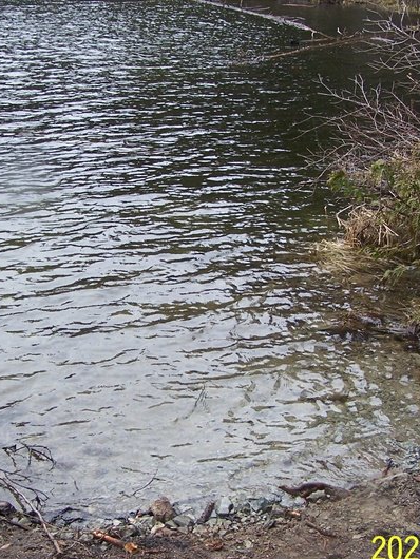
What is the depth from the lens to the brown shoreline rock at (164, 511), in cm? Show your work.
Edge pixels: (155, 500), (170, 520)
Real size across the line of sight ≈ 23.0 cm
Apparent size = √((170 − 155)² + (520 − 500)²) = 25 px
Focal length ≈ 730 px
Distance from the camera = focal length × real size / apparent size = 730 × 23.0 / 25 = 671.6 cm
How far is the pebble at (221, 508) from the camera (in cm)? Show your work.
Edge pixels: (214, 506), (234, 506)
Real size across the line of sight ≈ 18.7 cm
Apparent size = 234 − 214 = 20 px
Distance from the camera = focal length × real size / apparent size = 730 × 18.7 / 20 = 682.5 cm
